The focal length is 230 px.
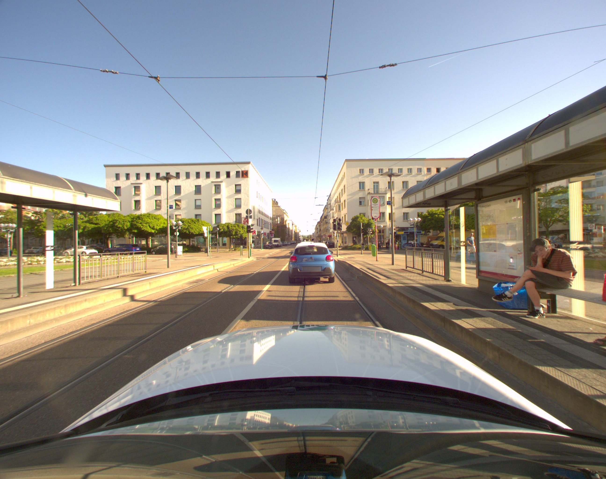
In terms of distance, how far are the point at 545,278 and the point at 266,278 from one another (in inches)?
311

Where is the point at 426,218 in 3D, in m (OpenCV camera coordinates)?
(19.86, -3.32, 37.89)

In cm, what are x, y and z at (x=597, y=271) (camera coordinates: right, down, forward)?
(380, 43, 296)

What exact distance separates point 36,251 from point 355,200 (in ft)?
231

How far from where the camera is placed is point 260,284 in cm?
784

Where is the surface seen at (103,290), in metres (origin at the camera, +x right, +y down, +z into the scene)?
(-5.27, 1.33, 5.87)

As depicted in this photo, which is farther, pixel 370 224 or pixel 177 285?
pixel 370 224

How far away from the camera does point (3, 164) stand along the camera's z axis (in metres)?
4.43

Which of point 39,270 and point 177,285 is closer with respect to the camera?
point 177,285

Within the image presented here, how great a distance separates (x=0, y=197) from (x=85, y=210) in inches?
67.3

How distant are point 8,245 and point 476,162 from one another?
268ft

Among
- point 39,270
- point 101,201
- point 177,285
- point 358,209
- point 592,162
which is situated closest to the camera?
point 592,162

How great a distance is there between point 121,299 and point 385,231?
46192mm

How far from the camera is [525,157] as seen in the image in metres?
2.94

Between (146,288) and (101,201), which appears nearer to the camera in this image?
(101,201)

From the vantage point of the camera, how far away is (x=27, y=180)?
4671mm

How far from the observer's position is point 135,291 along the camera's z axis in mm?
6545

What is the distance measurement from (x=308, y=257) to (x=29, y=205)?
7510 millimetres

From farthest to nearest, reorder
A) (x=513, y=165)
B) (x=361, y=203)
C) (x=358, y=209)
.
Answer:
(x=361, y=203)
(x=358, y=209)
(x=513, y=165)

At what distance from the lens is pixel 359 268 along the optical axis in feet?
31.0

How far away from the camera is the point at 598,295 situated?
2.88m

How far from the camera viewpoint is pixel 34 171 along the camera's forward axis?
502 centimetres

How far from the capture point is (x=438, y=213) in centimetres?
3697
